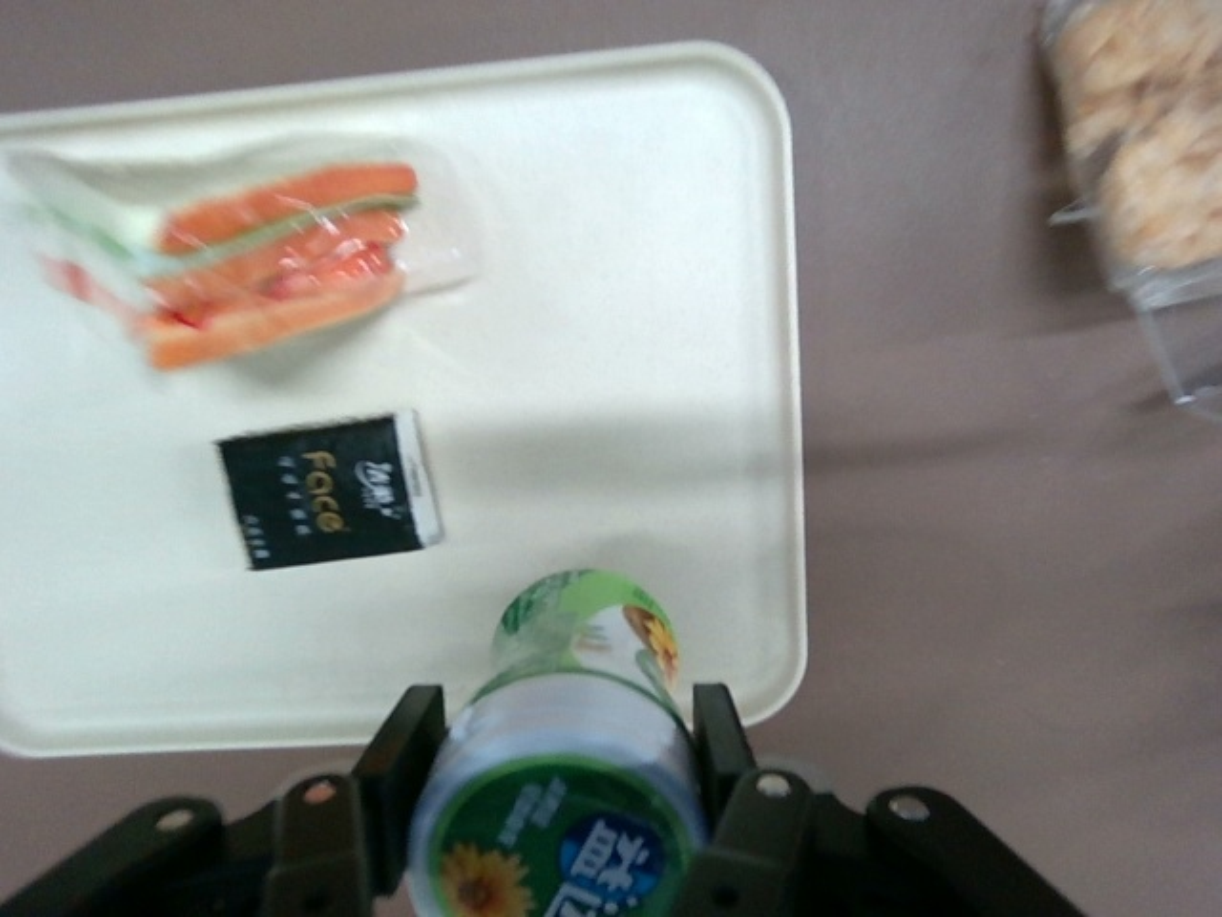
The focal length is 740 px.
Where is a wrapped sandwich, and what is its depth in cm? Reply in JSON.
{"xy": [251, 251], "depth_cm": 22.9}
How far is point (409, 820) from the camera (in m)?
0.122
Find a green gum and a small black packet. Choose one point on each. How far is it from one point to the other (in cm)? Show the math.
Green gum: at (564, 747), depth: about 11.9 cm
Small black packet: at (329, 490), depth: about 28.1 cm
Gap in the image plane: about 10.8 cm
Depth gap = 28.1 - 11.9 = 16.2 cm
Distance = sqrt(gap in the image plane^2 + depth gap^2) = sqrt(10.8^2 + 16.2^2) = 19.5 cm
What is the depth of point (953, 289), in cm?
28.0
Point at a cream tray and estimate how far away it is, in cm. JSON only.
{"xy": [631, 251], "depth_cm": 28.3}
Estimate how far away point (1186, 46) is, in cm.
22.9
